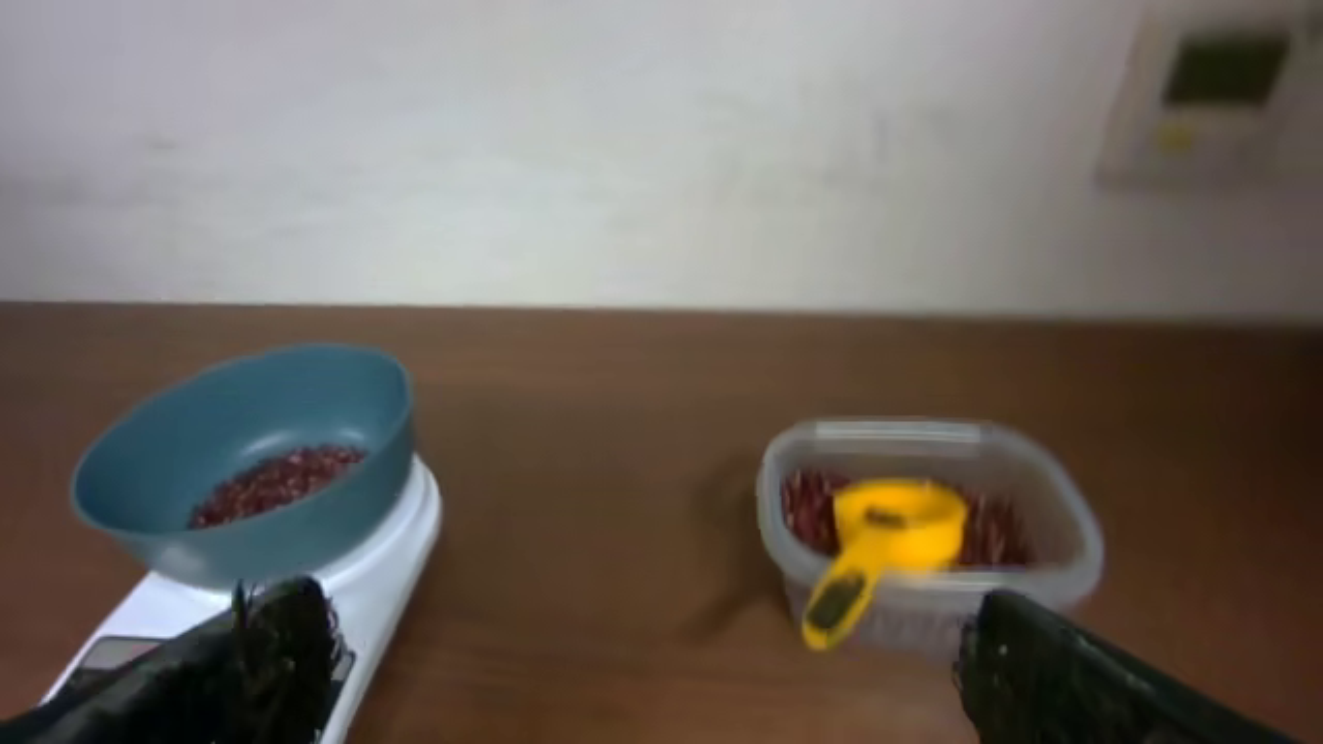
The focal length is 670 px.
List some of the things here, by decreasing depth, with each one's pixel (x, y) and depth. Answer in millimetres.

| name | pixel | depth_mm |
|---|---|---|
| white wall thermostat | [1210, 87] | 525 |
| red bean | [282, 480] | 411 |
| blue bowl | [139, 482] | 372 |
| white kitchen scale | [368, 587] | 367 |
| red bean | [995, 536] | 366 |
| yellow measuring scoop | [883, 525] | 343 |
| clear plastic container | [927, 614] | 320 |

